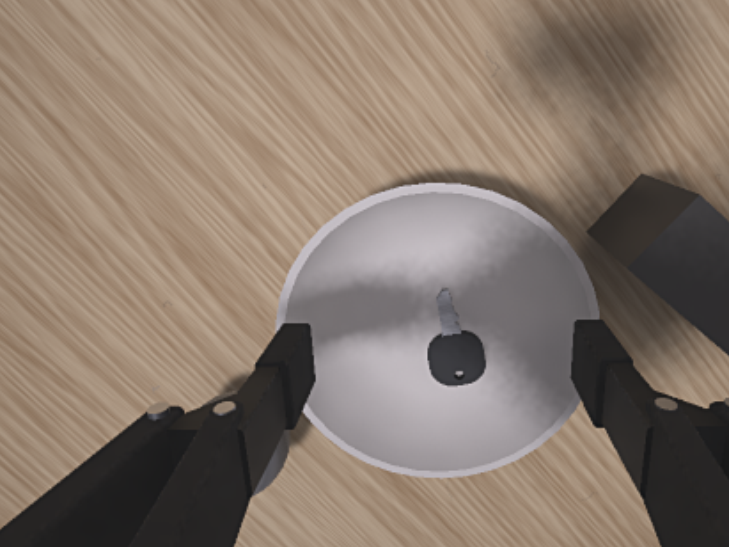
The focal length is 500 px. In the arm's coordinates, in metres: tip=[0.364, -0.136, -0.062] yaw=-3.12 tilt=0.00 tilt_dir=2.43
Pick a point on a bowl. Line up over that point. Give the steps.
Bowl: at (396, 318)
Where the gripper would land: (441, 313)
Error right in the image ~ -0.017 m
Error up in the image ~ -0.004 m
Image right, in the arm's axes = (cos(yaw), sin(yaw)) = (cos(-3.12), sin(-3.12)) = (-1.000, -0.022)
Image up, in the arm's axes = (-sin(yaw), cos(yaw)) = (0.022, -1.000)
Move = error right * image right + error up * image up = -0.017 * (-1.000, -0.022) + (-0.004) * (0.022, -1.000) = (0.017, 0.004) m
Target = tip + move = (0.364, -0.136) + (0.017, 0.004) = (0.381, -0.132) m
Length of the move = sqrt(0.017**2 + 0.004**2) = 0.017 m
Lined up to begin with (within 0.02 m)? 0.017 < 0.02, so yes
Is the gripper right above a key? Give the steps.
Key: at (454, 348)
Where the gripper would land: (441, 313)
Error right in the image ~ 0.006 m
Error up in the image ~ -0.015 m
Image right, in the arm's axes = (cos(yaw), sin(yaw)) = (cos(-3.12), sin(-3.12)) = (-1.000, -0.022)
Image up, in the arm's axes = (-sin(yaw), cos(yaw)) = (0.022, -1.000)
Move = error right * image right + error up * image up = 0.006 * (-1.000, -0.022) + (-0.015) * (0.022, -1.000) = (-0.006, 0.015) m
Target = tip + move = (0.364, -0.136) + (-0.006, 0.015) = (0.358, -0.121) m
Length of the move = sqrt((-0.006)**2 + 0.015**2) = 0.016 m
Lined up (within 0.02 m)? 0.016 < 0.02, so yes
